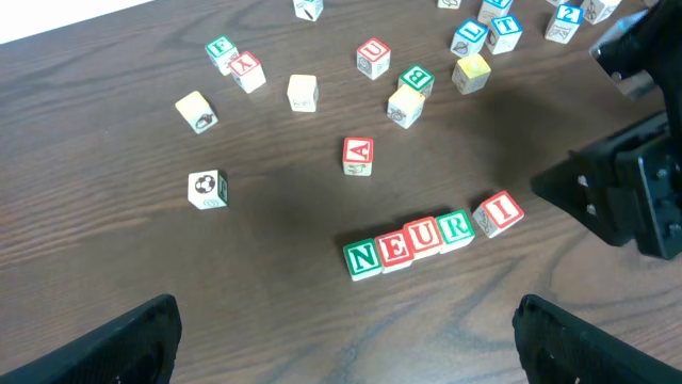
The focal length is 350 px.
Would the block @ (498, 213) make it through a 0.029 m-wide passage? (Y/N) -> N
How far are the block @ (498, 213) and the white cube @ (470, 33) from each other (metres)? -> 0.230
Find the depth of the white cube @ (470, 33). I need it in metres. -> 0.415
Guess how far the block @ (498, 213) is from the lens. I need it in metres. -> 0.324
